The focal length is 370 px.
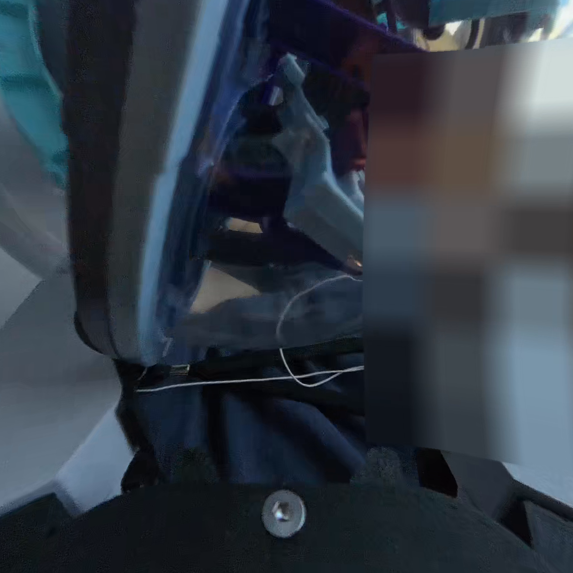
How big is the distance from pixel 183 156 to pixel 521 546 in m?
0.069

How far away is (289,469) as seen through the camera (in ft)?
0.962

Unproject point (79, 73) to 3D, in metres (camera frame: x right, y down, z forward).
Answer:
(-0.026, -0.027, 0.044)

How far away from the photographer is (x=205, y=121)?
0.051m

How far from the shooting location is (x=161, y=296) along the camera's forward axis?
0.070m

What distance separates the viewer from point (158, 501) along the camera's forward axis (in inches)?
2.15

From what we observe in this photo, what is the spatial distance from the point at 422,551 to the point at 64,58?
0.084 meters

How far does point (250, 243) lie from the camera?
3.02 inches

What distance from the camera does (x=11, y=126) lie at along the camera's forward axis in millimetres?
160

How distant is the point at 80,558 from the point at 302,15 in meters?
0.081

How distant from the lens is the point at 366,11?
0.061 metres

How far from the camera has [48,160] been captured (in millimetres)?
69

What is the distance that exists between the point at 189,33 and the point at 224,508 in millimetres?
61

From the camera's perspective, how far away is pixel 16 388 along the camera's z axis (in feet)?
0.247

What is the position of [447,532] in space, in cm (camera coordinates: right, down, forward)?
(2.1, 3.2, 5.1)

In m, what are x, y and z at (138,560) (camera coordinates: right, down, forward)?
(-0.018, 0.034, 0.050)
